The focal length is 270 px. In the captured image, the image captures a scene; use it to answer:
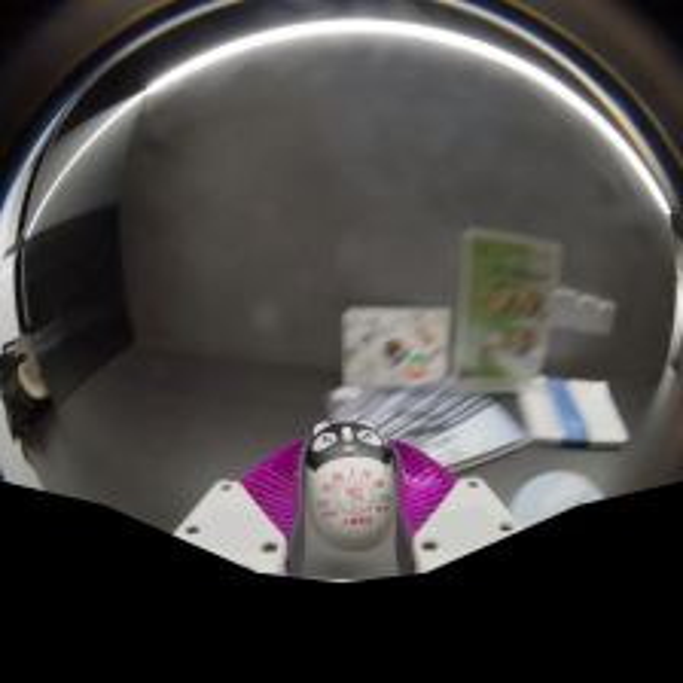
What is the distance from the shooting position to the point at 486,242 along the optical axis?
1.280 feet

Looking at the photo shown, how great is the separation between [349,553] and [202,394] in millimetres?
411

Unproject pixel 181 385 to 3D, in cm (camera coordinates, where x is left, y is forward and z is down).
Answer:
(35.3, 50.4, 9.9)

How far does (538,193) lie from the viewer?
38.7 cm

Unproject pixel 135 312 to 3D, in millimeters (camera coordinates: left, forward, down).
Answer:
(637, 635, -87)

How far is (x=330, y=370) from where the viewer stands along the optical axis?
1.934ft

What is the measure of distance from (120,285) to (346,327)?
27.94 inches

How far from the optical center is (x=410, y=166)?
0.423 m

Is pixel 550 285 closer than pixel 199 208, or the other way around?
pixel 550 285

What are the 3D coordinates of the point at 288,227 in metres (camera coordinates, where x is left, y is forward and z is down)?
(0.110, 0.502, -0.231)

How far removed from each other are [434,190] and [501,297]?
0.788 feet

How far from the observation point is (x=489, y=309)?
436mm

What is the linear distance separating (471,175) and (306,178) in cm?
33.2

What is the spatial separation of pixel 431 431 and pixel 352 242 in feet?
1.227

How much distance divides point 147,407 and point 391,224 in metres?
0.610

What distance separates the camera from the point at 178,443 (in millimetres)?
351

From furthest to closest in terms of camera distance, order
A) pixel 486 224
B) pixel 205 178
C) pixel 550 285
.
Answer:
1. pixel 205 178
2. pixel 486 224
3. pixel 550 285

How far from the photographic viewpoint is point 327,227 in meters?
0.493

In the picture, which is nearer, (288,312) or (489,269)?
(489,269)

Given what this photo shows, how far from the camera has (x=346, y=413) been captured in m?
0.435

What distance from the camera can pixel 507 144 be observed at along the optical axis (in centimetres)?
35.8

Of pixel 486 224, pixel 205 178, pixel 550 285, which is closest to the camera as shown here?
pixel 550 285

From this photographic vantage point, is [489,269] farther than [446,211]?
No
